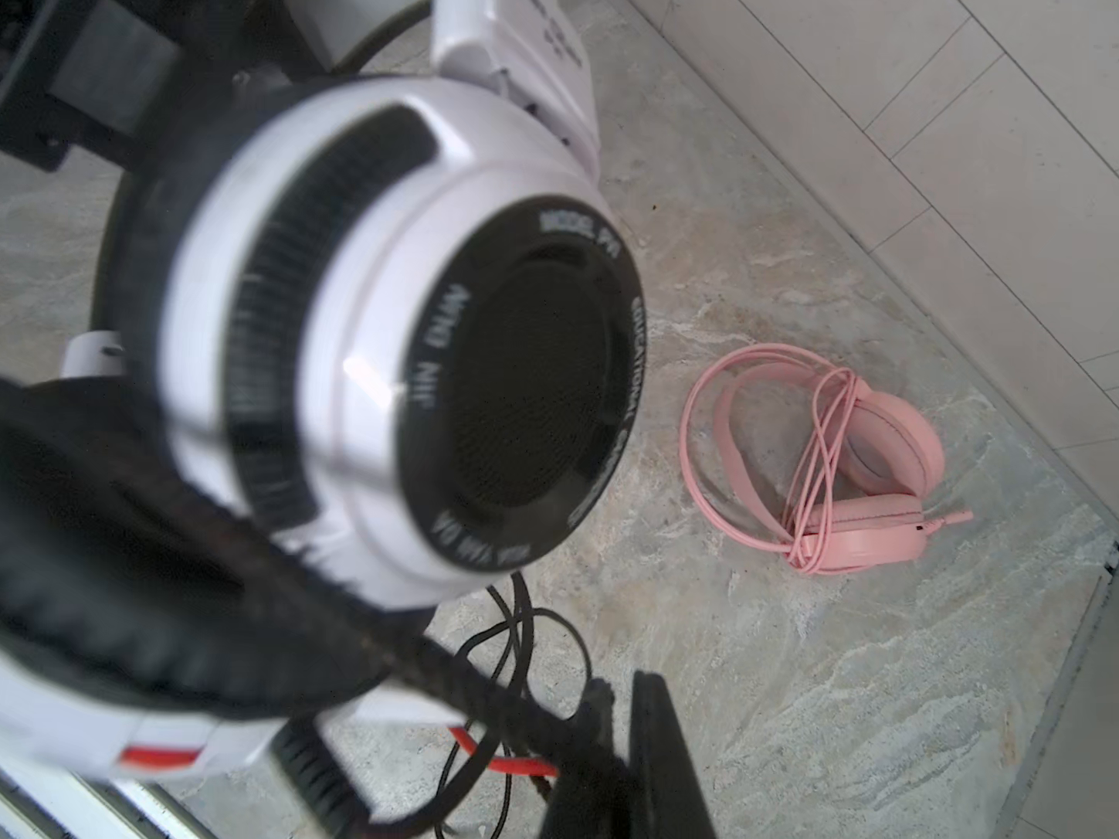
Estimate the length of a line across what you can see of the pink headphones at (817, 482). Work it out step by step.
Physical size ≈ 16.0 cm
Edge pixels: (783, 553), (866, 382)
Apparent size = √((866 - 783)² + (553 - 382)²) = 190 px
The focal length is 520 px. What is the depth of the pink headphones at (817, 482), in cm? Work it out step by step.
Distance = focal length · physical size / apparent size = 520 · 16.0 / 190 = 43.8 cm
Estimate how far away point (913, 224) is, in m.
0.545
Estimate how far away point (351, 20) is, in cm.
16.3
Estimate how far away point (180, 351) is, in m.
0.068
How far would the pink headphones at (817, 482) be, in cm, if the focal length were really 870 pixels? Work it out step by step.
Distance = focal length · physical size / apparent size = 870 · 16.0 / 190 = 73.3 cm
